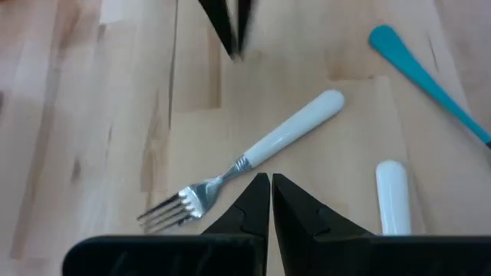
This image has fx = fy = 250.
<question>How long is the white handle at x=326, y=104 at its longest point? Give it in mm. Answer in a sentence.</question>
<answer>Measured along its longest side, the white handle at x=326, y=104 is about 85 millimetres.</answer>
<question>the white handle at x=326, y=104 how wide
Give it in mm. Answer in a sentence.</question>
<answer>The real width of the white handle at x=326, y=104 is roughly 15 millimetres.</answer>
